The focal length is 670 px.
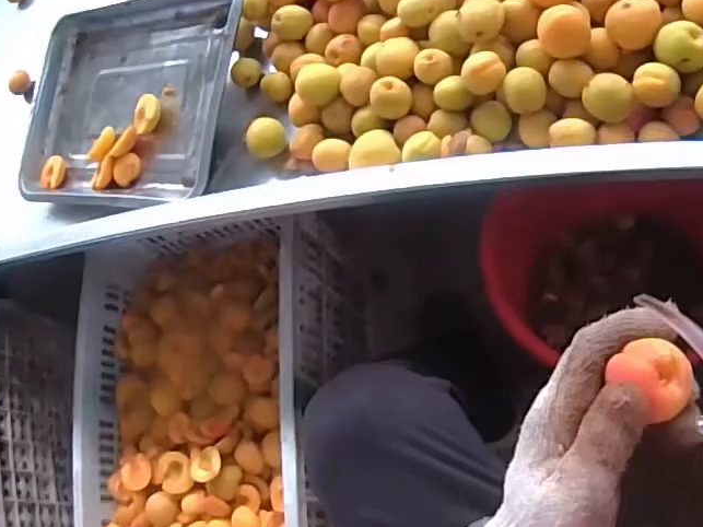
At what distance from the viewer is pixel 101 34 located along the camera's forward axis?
0.82 metres

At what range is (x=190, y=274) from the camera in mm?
979

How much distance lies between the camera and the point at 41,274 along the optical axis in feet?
3.64

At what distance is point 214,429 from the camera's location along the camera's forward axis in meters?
0.79

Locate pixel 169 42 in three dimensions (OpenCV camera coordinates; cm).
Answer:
(-22.6, -27.1, 76.5)

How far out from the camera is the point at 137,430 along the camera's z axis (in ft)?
2.88

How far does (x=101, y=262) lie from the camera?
950mm

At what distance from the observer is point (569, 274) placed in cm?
83.1

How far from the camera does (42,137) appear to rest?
0.83 m

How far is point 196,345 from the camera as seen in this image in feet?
2.89

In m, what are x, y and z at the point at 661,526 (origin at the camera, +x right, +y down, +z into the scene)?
(0.213, 0.180, 0.402)
